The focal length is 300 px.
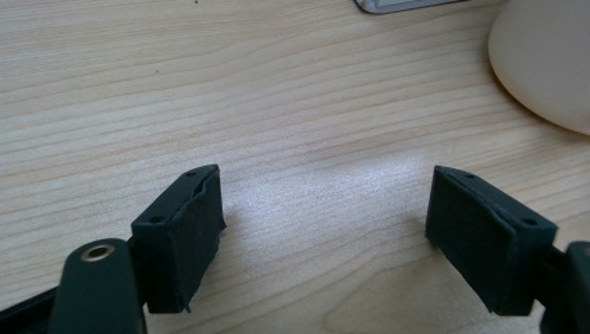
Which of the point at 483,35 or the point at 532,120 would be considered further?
the point at 483,35

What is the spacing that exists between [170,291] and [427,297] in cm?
7.8

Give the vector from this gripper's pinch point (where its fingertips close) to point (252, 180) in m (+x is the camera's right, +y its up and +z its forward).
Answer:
(-0.026, 0.002, 0.003)

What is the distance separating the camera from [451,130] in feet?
0.419

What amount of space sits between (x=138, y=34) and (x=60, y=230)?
0.342ft

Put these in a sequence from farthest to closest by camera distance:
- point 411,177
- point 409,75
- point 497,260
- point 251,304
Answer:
point 409,75
point 411,177
point 251,304
point 497,260

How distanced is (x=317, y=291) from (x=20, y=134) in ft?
0.448

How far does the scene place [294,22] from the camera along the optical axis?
0.160 metres

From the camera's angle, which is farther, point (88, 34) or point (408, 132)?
point (88, 34)

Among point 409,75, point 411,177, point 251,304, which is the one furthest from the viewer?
point 409,75

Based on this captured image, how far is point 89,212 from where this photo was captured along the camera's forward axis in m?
0.109

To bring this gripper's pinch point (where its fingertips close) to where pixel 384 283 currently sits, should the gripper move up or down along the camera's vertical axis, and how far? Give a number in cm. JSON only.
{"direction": "down", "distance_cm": 3.1}

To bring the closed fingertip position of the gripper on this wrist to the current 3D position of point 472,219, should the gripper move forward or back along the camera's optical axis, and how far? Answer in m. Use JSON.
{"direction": "back", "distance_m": 0.040}

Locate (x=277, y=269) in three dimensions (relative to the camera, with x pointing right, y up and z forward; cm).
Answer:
(-0.6, -3.4, 10.1)

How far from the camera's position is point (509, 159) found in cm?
12.1

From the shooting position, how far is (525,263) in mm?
63

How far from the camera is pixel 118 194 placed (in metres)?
0.113

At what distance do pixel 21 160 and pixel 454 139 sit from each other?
0.176 meters

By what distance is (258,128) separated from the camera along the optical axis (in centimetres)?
12.8

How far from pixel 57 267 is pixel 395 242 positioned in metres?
0.115

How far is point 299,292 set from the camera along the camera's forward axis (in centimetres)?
9.7

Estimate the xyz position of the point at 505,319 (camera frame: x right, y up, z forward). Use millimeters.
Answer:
(61, -44, 87)

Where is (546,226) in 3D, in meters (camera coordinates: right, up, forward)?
(0.051, -0.012, 0.061)

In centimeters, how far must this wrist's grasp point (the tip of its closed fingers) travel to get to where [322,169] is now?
0.9

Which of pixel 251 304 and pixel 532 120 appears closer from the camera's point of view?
pixel 251 304

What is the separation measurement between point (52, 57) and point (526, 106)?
221 millimetres

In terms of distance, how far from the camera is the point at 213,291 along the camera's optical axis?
0.097 meters
